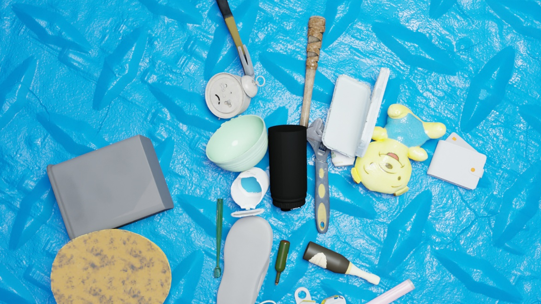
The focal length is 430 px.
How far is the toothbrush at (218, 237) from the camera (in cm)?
102.6
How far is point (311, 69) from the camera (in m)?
1.000
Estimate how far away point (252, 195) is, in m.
0.916
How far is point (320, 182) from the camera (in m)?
0.982
